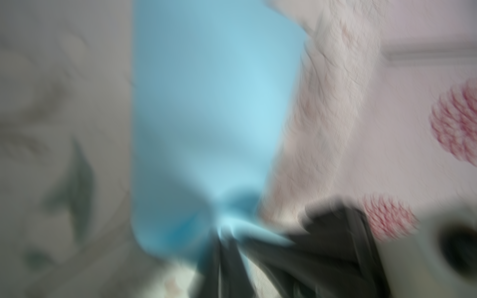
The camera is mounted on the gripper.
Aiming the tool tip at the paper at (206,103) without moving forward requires 0.7 centimetres to the left and 7.1 centimetres up.
